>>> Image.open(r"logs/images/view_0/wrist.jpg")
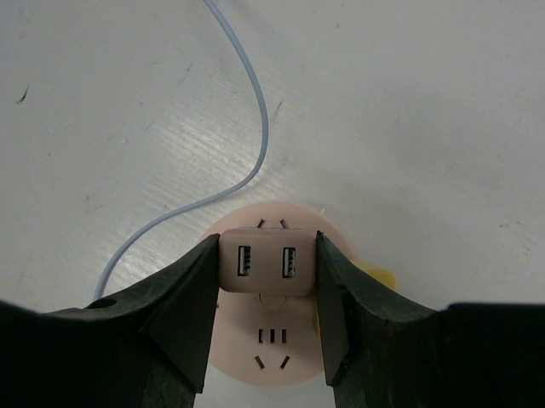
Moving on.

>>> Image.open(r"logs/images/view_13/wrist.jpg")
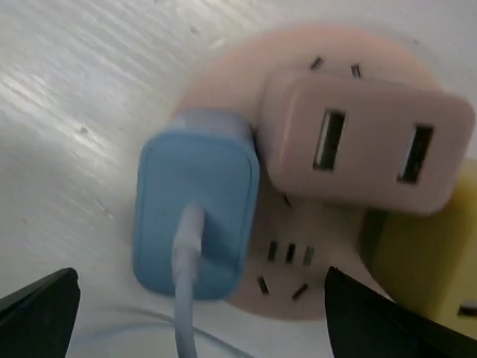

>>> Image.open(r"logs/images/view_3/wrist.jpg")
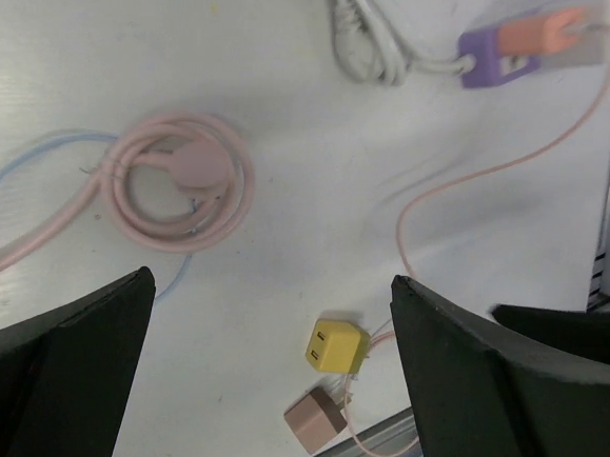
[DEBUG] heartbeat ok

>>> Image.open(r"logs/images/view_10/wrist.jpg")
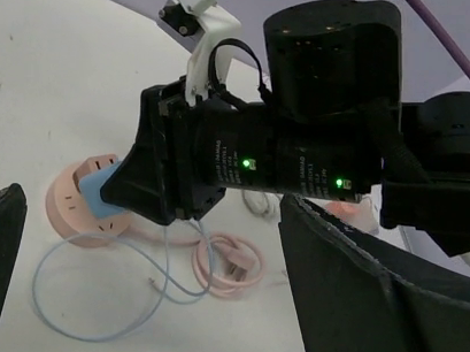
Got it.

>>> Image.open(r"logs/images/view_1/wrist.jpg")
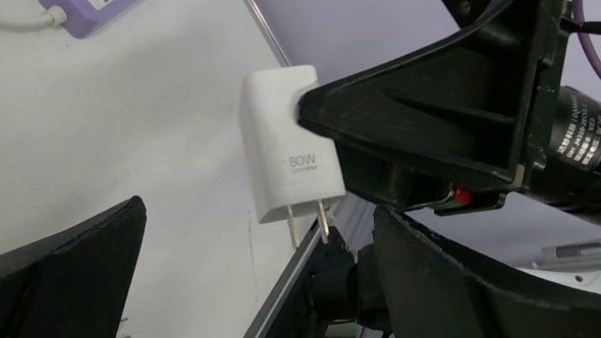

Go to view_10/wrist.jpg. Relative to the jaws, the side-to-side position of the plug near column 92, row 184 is 6.4 cm left.
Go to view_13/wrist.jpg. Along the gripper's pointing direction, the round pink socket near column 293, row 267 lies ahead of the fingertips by 0.5 cm.
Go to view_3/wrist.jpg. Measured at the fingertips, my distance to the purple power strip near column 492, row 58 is 31.4 cm.
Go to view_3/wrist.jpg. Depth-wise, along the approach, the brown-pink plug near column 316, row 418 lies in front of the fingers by 2.4 cm.
